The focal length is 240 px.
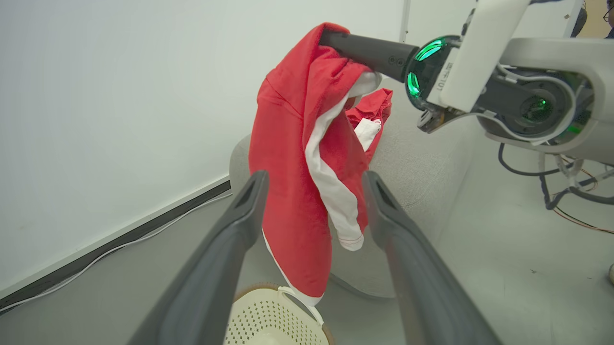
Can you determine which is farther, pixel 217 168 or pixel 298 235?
pixel 217 168

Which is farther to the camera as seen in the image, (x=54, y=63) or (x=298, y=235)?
(x=54, y=63)

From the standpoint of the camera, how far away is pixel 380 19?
1292 mm

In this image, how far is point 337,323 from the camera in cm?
54.4

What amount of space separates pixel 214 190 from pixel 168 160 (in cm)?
21.2

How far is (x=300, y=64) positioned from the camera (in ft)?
0.58

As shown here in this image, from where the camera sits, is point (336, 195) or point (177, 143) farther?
point (177, 143)

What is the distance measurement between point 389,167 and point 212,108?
630 millimetres

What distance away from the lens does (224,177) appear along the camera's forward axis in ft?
3.08

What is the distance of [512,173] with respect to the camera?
1080 millimetres

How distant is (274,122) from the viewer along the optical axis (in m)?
0.20

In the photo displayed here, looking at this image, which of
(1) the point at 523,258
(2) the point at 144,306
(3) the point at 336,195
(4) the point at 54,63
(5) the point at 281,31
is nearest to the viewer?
(3) the point at 336,195

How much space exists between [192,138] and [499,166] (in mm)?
1390

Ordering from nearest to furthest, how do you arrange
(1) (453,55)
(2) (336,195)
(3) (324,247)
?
1. (1) (453,55)
2. (2) (336,195)
3. (3) (324,247)

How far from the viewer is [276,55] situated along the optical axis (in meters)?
0.92

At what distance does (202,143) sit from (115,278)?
1.576ft

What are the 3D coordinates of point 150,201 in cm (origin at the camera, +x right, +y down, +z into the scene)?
(-52.3, 12.4, 75.2)

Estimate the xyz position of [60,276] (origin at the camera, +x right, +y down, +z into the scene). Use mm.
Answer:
(-707, 322, 605)

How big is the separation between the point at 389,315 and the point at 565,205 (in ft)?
2.96

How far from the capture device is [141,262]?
681mm

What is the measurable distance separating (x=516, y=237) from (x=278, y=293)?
0.80 metres

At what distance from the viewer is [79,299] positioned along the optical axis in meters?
0.58

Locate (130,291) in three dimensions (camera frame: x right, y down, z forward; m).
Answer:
(-0.487, 0.350, 0.603)
